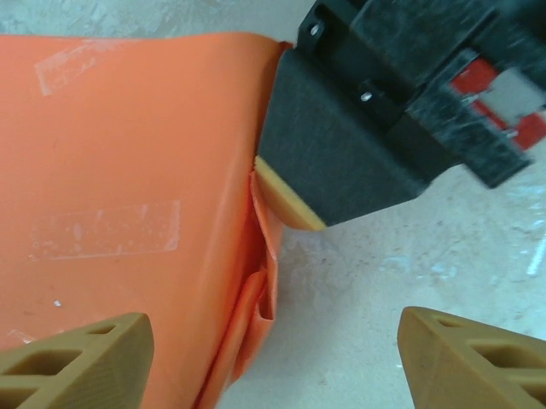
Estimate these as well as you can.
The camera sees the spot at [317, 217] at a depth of 11.5cm.
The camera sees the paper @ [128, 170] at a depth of 13.0cm.
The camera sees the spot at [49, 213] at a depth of 13.6cm.
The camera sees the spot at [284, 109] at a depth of 10.7cm.
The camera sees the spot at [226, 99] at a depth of 12.3cm.
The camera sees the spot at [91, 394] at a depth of 6.6cm.
